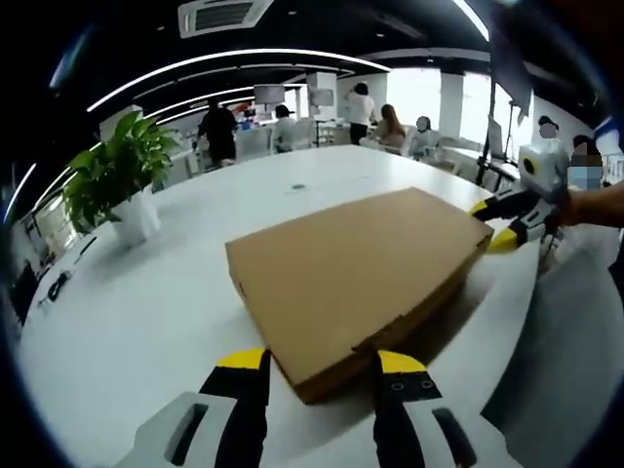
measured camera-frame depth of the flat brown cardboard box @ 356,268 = 14.8 centimeters
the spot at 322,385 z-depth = 10.4 centimeters
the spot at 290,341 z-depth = 10.5 centimeters
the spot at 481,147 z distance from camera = 273.0 centimeters
